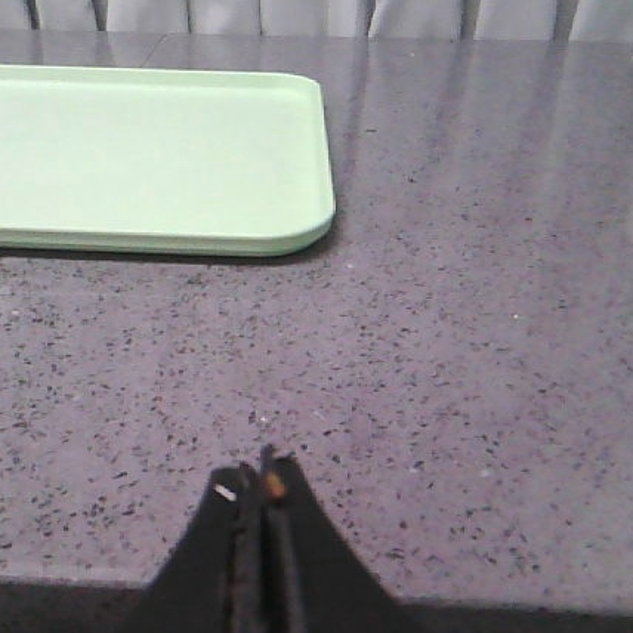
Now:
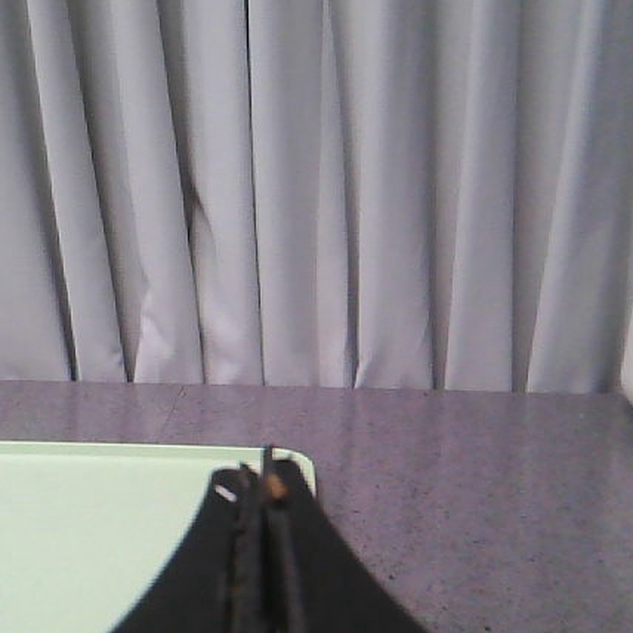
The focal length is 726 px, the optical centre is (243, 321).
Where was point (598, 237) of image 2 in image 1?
out of view
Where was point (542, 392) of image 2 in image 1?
[587, 41]
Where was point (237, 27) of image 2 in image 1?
out of view
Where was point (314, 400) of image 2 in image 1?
[320, 47]
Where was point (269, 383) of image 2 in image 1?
[268, 32]
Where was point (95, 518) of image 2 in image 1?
[60, 129]
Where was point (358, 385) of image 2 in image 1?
[373, 32]
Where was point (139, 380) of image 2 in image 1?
[113, 28]
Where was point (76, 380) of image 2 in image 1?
[37, 27]
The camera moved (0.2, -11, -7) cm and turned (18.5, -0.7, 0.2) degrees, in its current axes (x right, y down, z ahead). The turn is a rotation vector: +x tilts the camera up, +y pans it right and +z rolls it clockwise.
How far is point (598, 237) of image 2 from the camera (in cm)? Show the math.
Match in image 1: out of view, so can't triangulate
Depth: about 75.5 cm
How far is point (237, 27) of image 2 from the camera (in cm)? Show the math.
Match in image 1: out of view, so can't triangulate
Depth: about 72.3 cm
